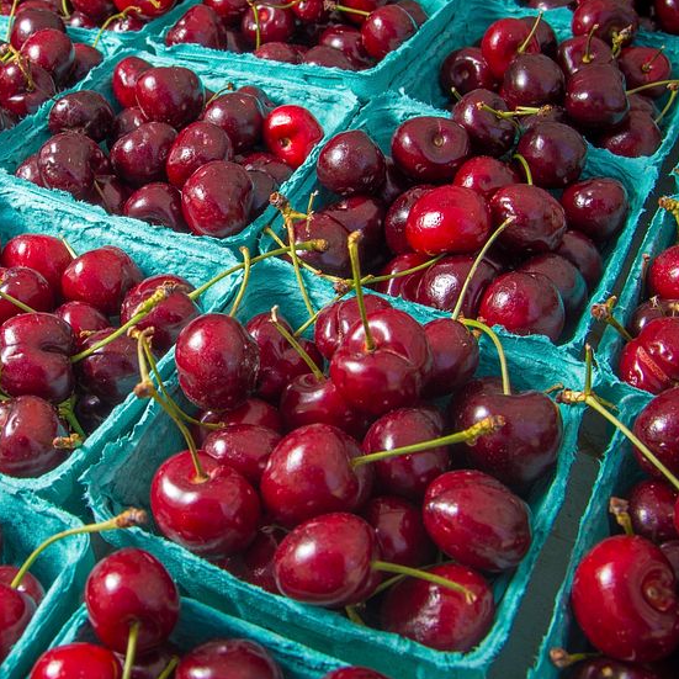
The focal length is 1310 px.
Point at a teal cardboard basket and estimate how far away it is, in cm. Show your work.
Location: (312, 621)
Opposite edges: (86, 488), (545, 536)
Apparent span = sqrt((545 - 86)^2 + (536 - 488)^2) = 462 px
True span ≈ 10.7 cm
Distance from the camera = focal length * true span / apparent span = 1310 * 10.7 / 462 = 30.3 cm
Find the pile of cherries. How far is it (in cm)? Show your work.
Location: (357, 465)
Opposite edges: (154, 394), (528, 520)
Apparent span = sqrt((528 - 154)^2 + (520 - 394)^2) = 395 px
True span ≈ 9.1 cm
Distance from the camera = focal length * true span / apparent span = 1310 * 9.1 / 395 = 30.2 cm
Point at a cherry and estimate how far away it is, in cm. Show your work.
Location: (627, 599)
Opposite edges: (603, 540), (652, 661)
Apparent span = sqrt((652 - 603)^2 + (661 - 540)^2) = 131 px
True span ≈ 2.7 cm
Distance from the camera = focal length * true span / apparent span = 1310 * 2.7 / 131 = 27.0 cm
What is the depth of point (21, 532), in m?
0.318
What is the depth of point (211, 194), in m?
0.386
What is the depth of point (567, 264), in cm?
36.8
